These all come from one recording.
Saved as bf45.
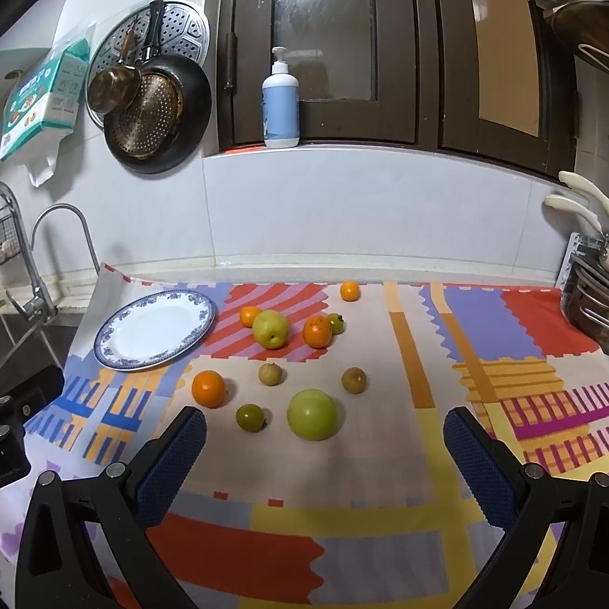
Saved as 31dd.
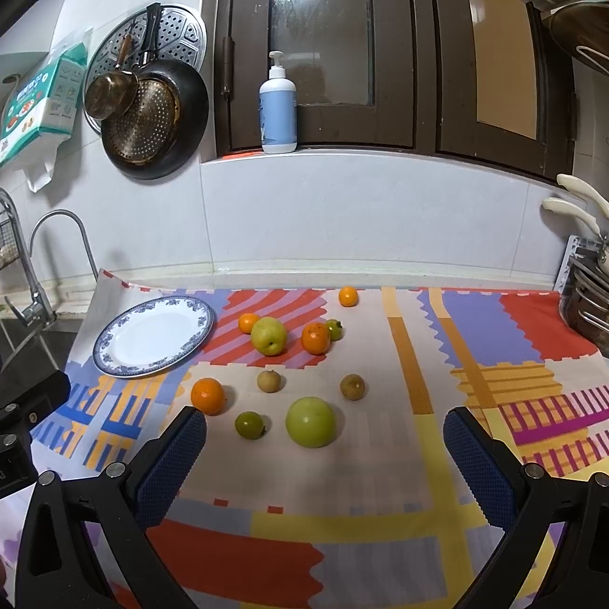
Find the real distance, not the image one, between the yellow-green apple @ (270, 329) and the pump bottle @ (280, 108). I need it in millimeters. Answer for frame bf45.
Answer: 344 millimetres
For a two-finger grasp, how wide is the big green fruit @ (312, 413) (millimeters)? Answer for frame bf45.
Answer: 48 millimetres
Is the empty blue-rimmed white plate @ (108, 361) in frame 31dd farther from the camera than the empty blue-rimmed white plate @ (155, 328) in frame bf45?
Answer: No
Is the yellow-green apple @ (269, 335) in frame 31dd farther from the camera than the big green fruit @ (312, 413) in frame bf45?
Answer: Yes
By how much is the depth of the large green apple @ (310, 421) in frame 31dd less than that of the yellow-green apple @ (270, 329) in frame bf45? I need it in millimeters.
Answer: 106 millimetres
